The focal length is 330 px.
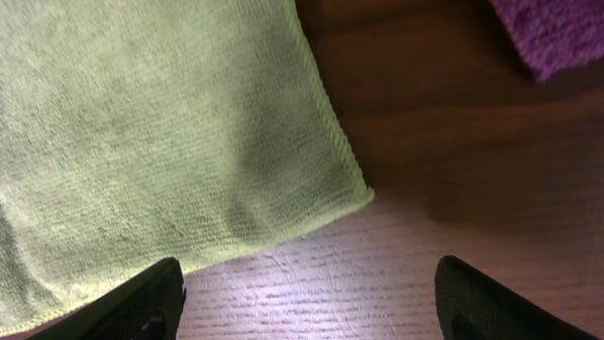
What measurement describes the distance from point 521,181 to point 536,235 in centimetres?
1.9

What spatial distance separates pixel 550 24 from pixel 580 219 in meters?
0.06

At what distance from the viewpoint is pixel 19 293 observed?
15.2cm

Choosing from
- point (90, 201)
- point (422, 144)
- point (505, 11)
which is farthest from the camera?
point (90, 201)

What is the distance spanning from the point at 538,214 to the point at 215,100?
116mm

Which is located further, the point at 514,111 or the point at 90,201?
the point at 90,201

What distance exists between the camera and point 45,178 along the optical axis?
13.8 cm

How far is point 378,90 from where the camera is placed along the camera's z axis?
0.11 meters

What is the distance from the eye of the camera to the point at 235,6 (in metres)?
0.11

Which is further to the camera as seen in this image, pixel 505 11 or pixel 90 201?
pixel 90 201

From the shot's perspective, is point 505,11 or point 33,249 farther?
point 33,249

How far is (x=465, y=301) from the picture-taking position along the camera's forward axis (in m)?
0.08

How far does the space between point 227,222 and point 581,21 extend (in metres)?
0.12

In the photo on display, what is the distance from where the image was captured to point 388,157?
111mm

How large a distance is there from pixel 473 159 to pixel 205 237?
0.10 metres

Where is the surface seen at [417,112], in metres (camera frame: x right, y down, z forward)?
(0.038, -0.019, 0.107)

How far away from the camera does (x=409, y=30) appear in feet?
0.34

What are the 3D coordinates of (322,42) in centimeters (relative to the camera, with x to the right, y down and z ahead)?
(0.7, -4.2, 10.8)

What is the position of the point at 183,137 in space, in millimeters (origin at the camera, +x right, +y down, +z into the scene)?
(-45, -12, 123)

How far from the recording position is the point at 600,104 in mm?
97

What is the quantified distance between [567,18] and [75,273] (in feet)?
0.65

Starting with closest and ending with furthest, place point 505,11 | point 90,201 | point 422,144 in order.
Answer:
point 505,11 < point 422,144 < point 90,201

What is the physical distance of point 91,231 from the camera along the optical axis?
139 mm
